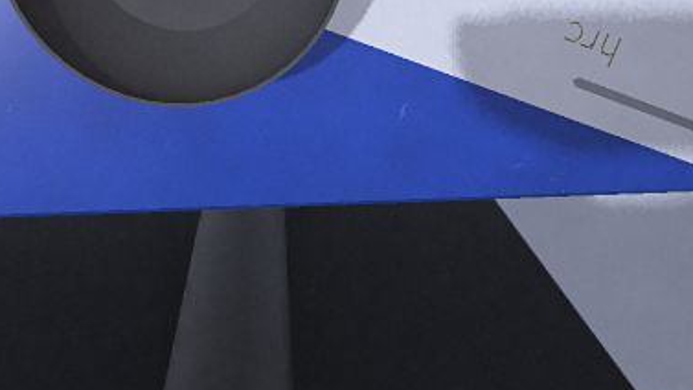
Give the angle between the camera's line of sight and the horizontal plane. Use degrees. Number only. 70
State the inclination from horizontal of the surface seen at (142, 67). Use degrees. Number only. 50
